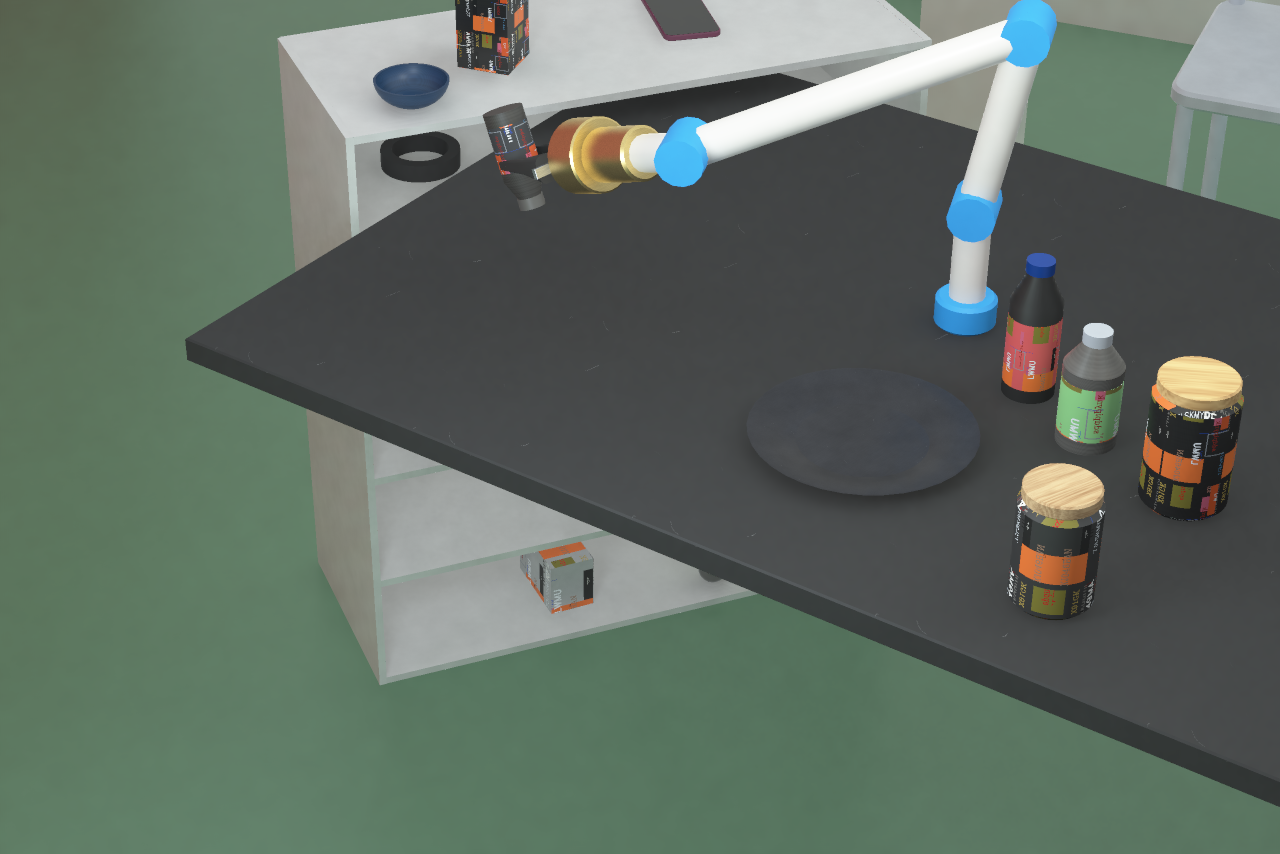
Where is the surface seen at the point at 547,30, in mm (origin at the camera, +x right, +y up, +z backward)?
(-122, 525, -3333)

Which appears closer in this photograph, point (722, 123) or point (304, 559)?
point (722, 123)

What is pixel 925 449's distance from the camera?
2.565 m

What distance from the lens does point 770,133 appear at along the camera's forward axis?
8.417 ft

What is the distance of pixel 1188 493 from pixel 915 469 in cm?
27.0

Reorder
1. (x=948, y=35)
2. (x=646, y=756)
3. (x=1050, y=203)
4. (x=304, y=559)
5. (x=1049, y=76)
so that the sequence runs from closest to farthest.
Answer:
(x=1050, y=203) < (x=646, y=756) < (x=304, y=559) < (x=948, y=35) < (x=1049, y=76)

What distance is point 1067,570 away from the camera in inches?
90.39

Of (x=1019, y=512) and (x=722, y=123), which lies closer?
(x=1019, y=512)

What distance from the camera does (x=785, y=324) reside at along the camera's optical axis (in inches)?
109.45

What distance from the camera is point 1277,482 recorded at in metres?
2.527

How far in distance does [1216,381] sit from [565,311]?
74.8 centimetres

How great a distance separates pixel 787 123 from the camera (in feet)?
8.412

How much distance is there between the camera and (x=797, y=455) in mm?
2550

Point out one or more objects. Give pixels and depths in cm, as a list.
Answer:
- plate (863, 431): 259.3 cm
- bottle (1033, 334): 260.0 cm

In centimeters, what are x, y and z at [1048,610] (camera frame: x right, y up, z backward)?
(37.6, -16.9, -232.2)

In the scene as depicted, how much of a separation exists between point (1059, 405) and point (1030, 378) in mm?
74

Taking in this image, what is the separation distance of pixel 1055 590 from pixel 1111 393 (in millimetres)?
301

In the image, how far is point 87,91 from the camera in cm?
511.9
